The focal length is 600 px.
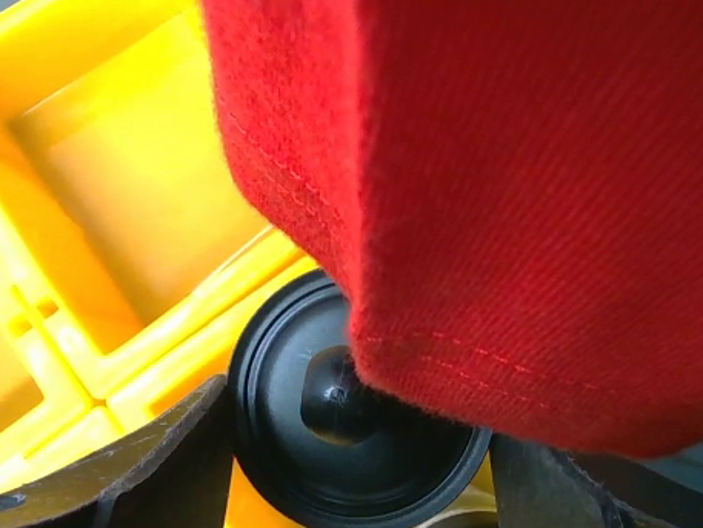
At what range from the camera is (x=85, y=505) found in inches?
2.89

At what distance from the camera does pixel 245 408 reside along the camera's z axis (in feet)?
0.44

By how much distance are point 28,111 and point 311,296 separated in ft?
0.73

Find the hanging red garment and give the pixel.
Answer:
(549, 165)

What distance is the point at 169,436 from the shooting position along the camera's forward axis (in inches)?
4.07

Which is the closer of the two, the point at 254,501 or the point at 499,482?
the point at 499,482

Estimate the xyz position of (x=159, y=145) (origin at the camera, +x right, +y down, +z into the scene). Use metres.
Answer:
(-0.089, -0.055, 0.290)

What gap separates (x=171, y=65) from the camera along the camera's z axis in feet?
0.98

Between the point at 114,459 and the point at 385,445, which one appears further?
the point at 385,445

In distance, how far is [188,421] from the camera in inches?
4.42

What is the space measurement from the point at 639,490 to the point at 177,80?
27.7cm

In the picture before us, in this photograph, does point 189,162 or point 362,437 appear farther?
point 189,162

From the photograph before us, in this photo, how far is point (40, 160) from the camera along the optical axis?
0.29 metres

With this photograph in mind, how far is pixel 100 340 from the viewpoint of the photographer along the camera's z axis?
20.1cm

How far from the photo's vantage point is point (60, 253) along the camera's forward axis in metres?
0.23

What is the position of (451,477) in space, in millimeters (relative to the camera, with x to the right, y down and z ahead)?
(22, 46, 127)

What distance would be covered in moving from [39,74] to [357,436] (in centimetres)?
24.4

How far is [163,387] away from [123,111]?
159mm
